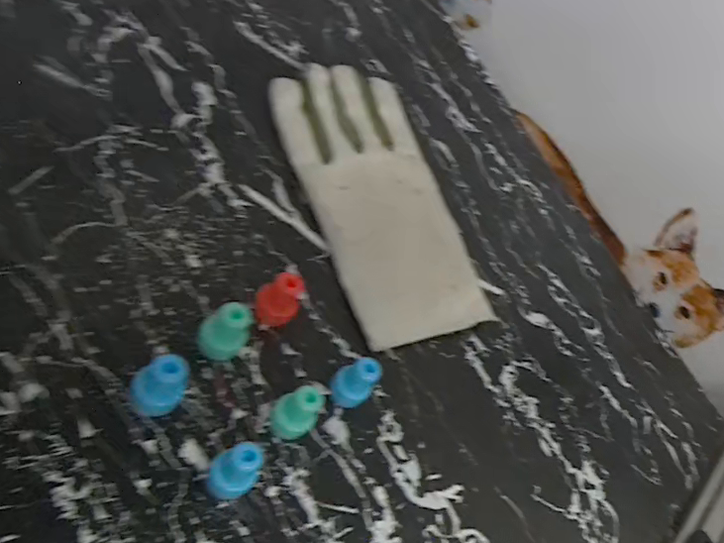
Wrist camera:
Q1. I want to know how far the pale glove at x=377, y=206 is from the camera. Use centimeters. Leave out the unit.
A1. 59.2

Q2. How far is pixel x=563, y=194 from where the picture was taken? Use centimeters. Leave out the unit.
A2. 74.3

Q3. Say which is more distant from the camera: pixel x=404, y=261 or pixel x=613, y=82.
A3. pixel x=613, y=82

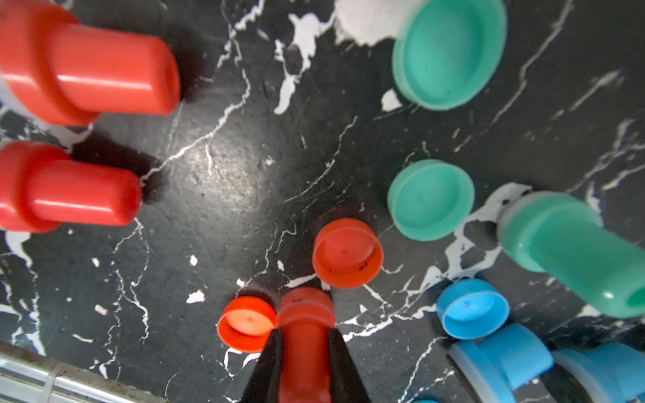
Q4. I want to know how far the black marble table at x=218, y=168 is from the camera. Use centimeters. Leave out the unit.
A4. 7.3

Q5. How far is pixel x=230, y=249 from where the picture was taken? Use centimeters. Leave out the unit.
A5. 8.5

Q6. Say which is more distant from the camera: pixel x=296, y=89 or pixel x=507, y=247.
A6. pixel x=507, y=247

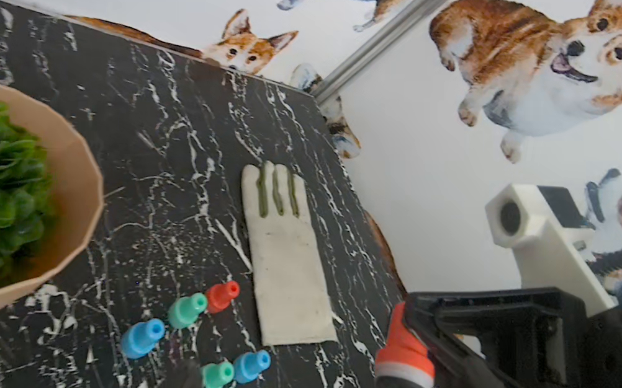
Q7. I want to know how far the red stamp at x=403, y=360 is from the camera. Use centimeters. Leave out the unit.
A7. 20.4

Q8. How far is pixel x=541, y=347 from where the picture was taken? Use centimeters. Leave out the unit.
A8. 20.5

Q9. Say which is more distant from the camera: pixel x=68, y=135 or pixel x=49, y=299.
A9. pixel x=49, y=299

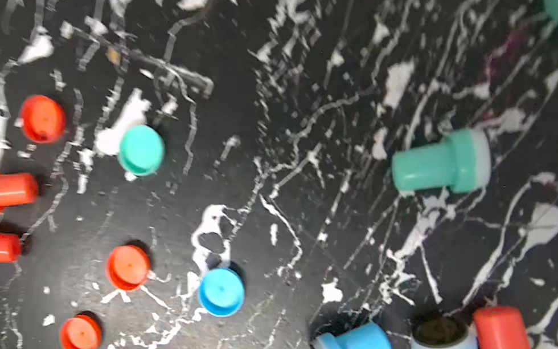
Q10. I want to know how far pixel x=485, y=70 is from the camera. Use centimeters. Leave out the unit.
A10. 22.2

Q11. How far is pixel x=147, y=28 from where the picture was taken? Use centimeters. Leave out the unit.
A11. 21.8

